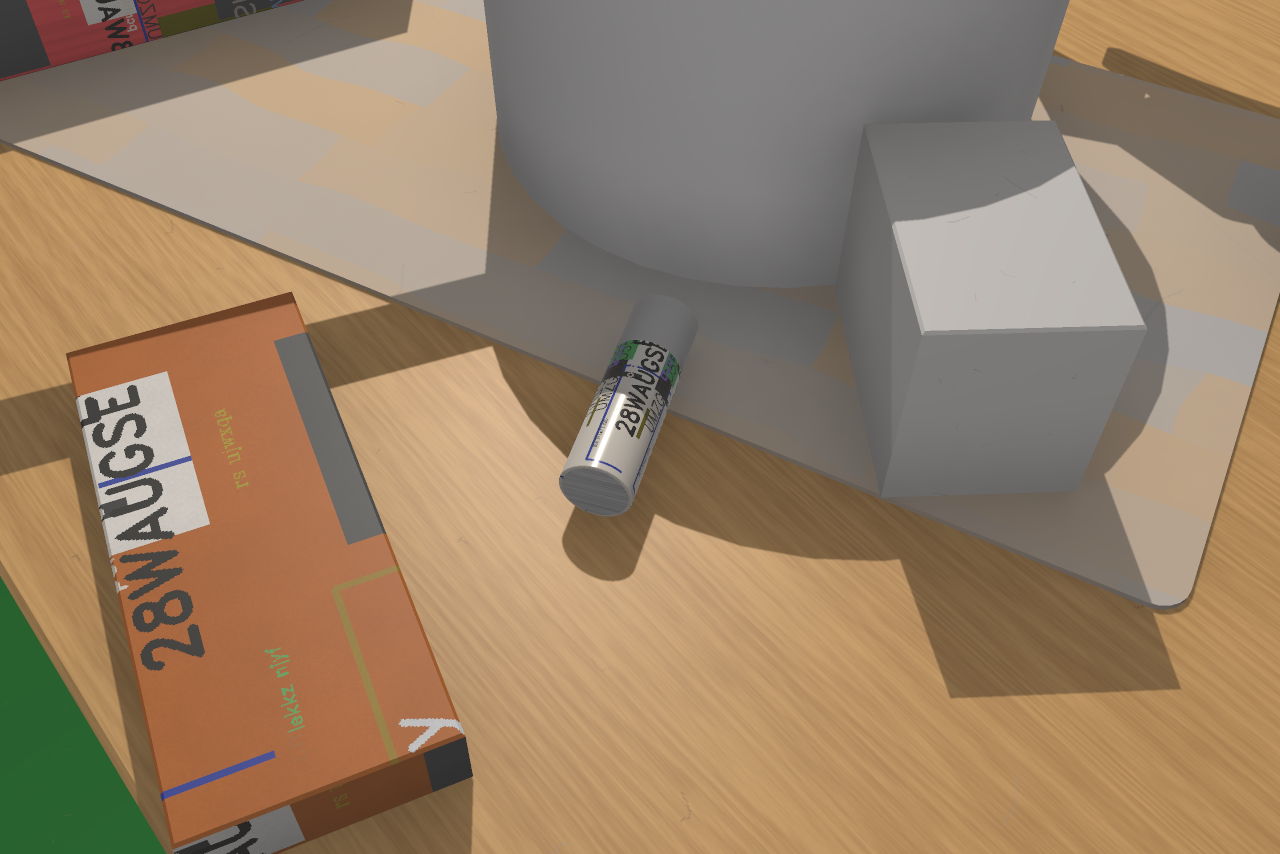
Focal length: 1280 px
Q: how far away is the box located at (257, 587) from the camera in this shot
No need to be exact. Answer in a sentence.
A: Seen from the camera, the box located at (257, 587) lies at a depth of 31 cm.
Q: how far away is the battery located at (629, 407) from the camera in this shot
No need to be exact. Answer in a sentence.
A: Seen from the camera, the battery located at (629, 407) lies at a depth of 35 cm.
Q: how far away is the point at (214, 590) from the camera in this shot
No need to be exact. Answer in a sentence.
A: Seen from the camera, the point at (214, 590) lies at a depth of 31 cm.
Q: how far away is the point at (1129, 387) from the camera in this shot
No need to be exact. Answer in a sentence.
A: Seen from the camera, the point at (1129, 387) lies at a depth of 39 cm.
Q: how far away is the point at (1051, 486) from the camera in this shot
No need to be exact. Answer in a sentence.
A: Seen from the camera, the point at (1051, 486) lies at a depth of 36 cm.
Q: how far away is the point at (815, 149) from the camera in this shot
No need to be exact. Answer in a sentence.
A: Seen from the camera, the point at (815, 149) lies at a depth of 37 cm.
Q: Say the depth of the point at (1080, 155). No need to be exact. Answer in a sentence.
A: The camera sees the point at (1080, 155) at a depth of 46 cm.
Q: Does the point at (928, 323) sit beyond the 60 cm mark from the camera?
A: No
